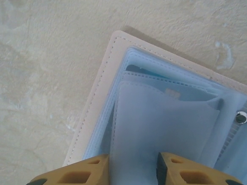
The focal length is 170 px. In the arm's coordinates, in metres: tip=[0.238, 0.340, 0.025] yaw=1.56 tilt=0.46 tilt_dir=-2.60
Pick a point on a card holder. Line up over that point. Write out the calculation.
Card holder: pixel (169, 118)
Where the gripper would land: (135, 160)
Offset right in the image ≈ 0.019 m
Offset up in the image ≈ 0.025 m
Image right, in the arm's axes = (cos(yaw), sin(yaw)) = (cos(1.56), sin(1.56)) = (0.011, 1.000)
Image up, in the arm's axes = (-sin(yaw), cos(yaw)) = (-1.000, 0.011)
Move = offset right × image right + offset up × image up = 0.019 × (0.011, 1.000) + 0.025 × (-1.000, 0.011) = (-0.025, 0.019) m
New position = tip + move = (0.238, 0.340) + (-0.025, 0.019) = (0.213, 0.359) m
Length of the move = √((-0.025)² + 0.019²) = 0.031 m
Lined up already (within 0.02 m)? 0.031 ≥ 0.02, so no
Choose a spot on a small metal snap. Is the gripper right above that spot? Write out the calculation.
Small metal snap: pixel (241, 117)
Where the gripper would land: (135, 160)
Offset right in the image ≈ 0.054 m
Offset up in the image ≈ 0.027 m
Image right, in the arm's axes = (cos(yaw), sin(yaw)) = (cos(1.56), sin(1.56)) = (0.011, 1.000)
Image up, in the arm's axes = (-sin(yaw), cos(yaw)) = (-1.000, 0.011)
Move = offset right × image right + offset up × image up = 0.054 × (0.011, 1.000) + 0.027 × (-1.000, 0.011) = (-0.026, 0.054) m
New position = tip + move = (0.238, 0.340) + (-0.026, 0.054) = (0.212, 0.394) m
Length of the move = √((-0.026)² + 0.054²) = 0.060 m
Lined up (within 0.02 m)? 0.060 ≥ 0.02, so no
